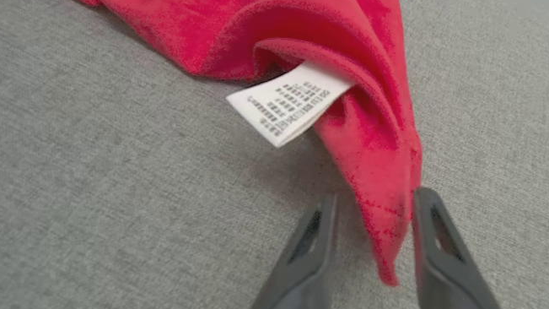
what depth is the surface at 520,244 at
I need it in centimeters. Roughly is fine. 14 centimeters
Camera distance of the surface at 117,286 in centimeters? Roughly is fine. 13 centimeters
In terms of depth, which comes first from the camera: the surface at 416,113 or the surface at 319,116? The surface at 319,116
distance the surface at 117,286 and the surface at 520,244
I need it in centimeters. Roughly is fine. 14 centimeters
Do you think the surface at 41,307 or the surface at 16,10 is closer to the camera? The surface at 41,307
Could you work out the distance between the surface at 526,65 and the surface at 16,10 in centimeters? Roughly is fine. 25 centimeters
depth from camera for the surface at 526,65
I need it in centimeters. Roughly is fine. 23 centimeters
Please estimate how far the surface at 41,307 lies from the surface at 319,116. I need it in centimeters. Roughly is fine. 9 centimeters
